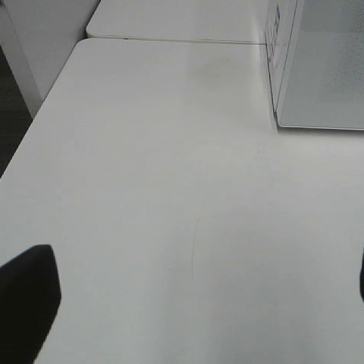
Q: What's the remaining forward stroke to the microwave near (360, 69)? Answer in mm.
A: 364mm
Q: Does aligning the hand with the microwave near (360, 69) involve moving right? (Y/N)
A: Y
